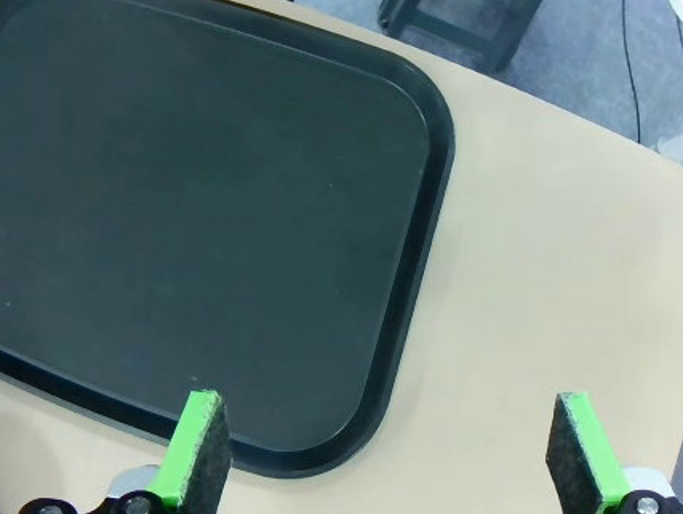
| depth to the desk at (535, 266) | 36 centimeters |
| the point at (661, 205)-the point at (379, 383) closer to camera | the point at (379, 383) |
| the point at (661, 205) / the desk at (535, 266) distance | 12 centimeters |
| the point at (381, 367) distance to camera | 34 centimeters |
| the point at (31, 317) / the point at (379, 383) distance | 22 centimeters |
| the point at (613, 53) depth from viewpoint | 135 centimeters |
